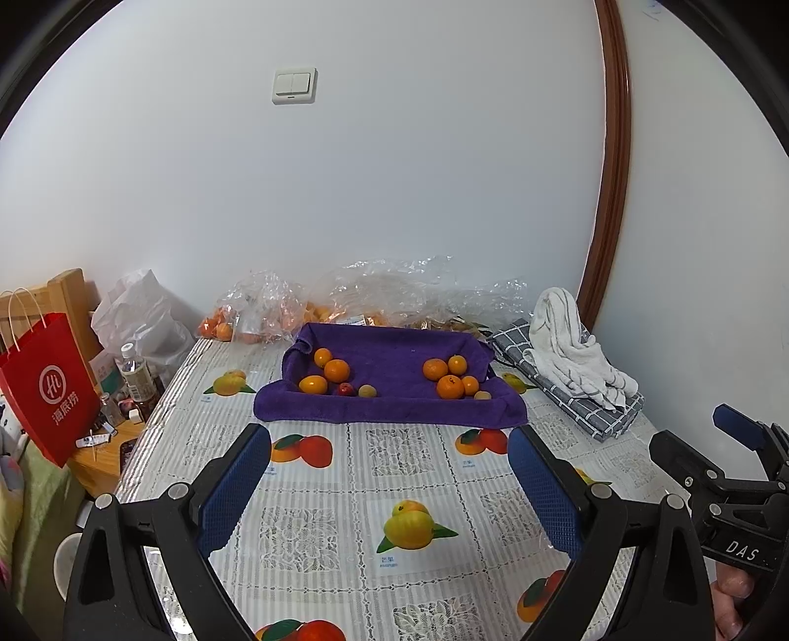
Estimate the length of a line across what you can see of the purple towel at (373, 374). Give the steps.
Actual size ≈ 34.4 cm
Edge pixels: (282, 371), (501, 379)
Size in the image = √((501 - 282)² + (379 - 371)²) = 219 px
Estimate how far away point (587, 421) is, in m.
0.411
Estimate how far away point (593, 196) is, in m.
0.607
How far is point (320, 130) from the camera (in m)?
0.491
